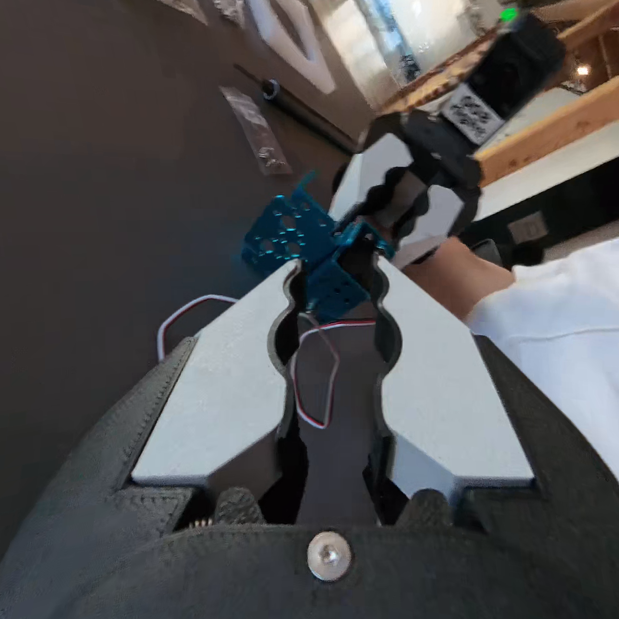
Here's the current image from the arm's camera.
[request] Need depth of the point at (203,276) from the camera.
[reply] Roughly 18 centimetres.
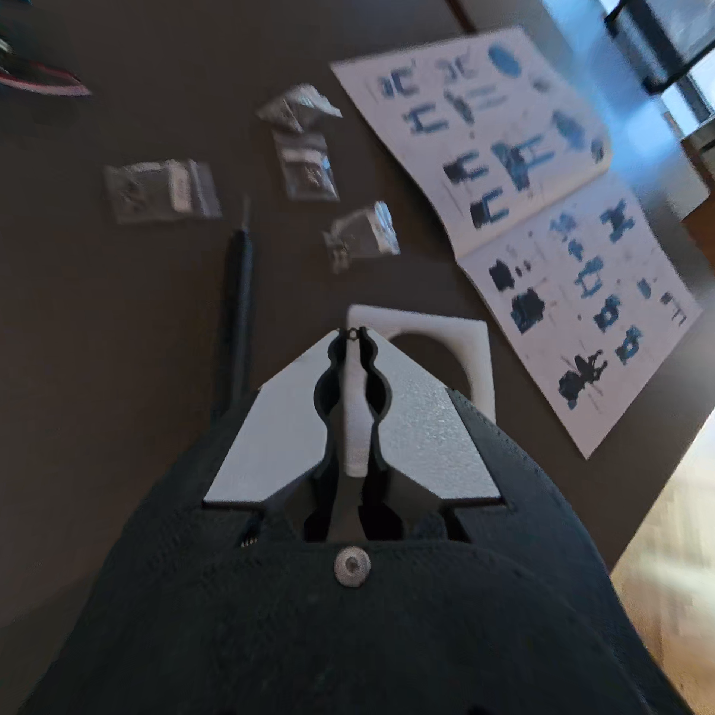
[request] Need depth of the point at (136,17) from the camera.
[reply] Roughly 22 centimetres.
